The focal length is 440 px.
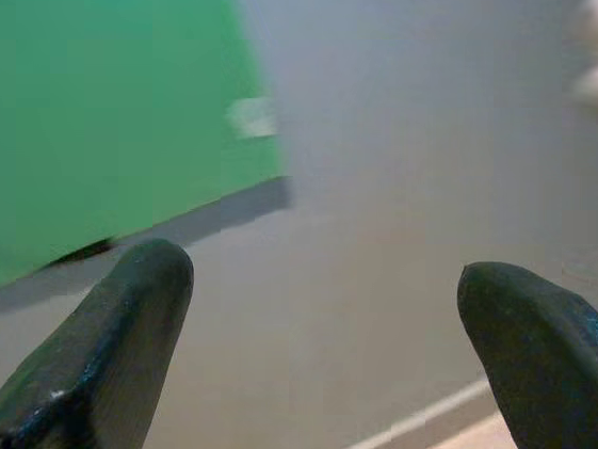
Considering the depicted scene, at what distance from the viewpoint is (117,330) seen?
6.5 cm

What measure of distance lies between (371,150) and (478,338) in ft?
1.588

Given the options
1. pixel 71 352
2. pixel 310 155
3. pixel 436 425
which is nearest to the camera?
pixel 71 352

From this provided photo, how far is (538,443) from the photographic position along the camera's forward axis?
75mm

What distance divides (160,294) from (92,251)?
0.456 meters

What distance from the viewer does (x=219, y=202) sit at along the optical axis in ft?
1.696

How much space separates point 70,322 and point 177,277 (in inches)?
1.09

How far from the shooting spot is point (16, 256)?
46.4 centimetres

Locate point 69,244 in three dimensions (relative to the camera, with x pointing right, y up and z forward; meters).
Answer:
(-0.252, -0.023, 0.475)

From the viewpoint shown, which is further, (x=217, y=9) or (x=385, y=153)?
(x=385, y=153)

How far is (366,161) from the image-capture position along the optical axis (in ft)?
1.856

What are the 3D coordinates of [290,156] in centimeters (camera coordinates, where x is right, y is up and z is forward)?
(-1.0, 8.1, 52.5)

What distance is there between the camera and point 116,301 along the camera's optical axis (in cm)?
7.0

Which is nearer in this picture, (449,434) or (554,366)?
(554,366)

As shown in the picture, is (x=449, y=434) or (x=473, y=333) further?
(x=449, y=434)

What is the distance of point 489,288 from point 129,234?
46.3 cm

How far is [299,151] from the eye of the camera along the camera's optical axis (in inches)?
20.75

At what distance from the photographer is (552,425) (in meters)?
0.070

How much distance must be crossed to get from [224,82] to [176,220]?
166 mm

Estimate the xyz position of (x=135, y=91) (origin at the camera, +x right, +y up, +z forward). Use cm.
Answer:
(-16.4, 13.3, 43.5)

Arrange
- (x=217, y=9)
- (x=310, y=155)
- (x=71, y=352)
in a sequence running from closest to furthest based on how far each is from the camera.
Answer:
1. (x=71, y=352)
2. (x=217, y=9)
3. (x=310, y=155)

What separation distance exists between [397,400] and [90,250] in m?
0.594

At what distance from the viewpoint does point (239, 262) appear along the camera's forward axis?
0.562 metres
